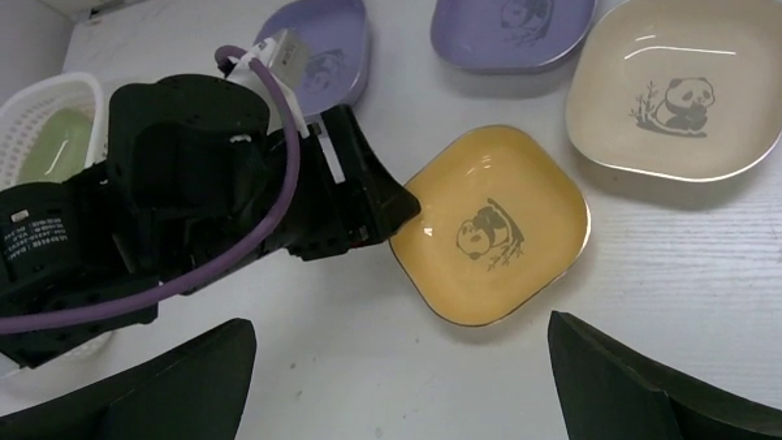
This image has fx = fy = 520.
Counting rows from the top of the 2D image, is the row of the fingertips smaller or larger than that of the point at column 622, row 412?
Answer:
smaller
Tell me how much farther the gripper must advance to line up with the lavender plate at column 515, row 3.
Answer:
39.5 centimeters
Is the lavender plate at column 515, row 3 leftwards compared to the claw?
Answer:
no
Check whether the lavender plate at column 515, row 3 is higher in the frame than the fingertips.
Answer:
yes
